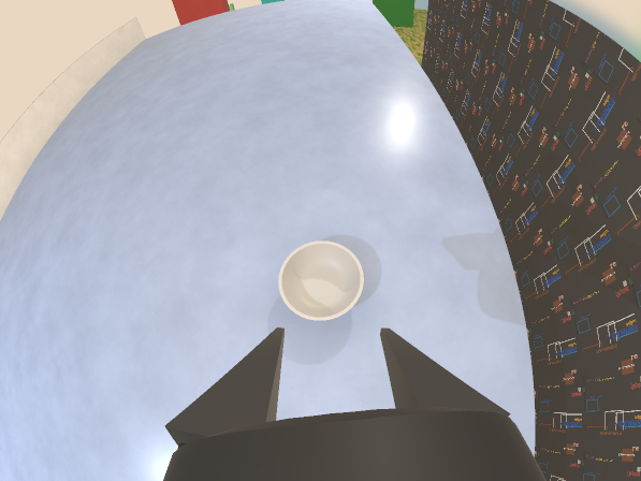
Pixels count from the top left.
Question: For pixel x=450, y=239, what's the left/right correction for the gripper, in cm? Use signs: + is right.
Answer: 13.5

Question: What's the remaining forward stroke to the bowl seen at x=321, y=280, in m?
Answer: 0.134

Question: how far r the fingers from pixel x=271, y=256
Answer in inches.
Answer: 6.9

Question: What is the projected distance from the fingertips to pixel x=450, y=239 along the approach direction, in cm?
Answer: 15.5

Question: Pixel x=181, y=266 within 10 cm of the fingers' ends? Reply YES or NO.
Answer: NO

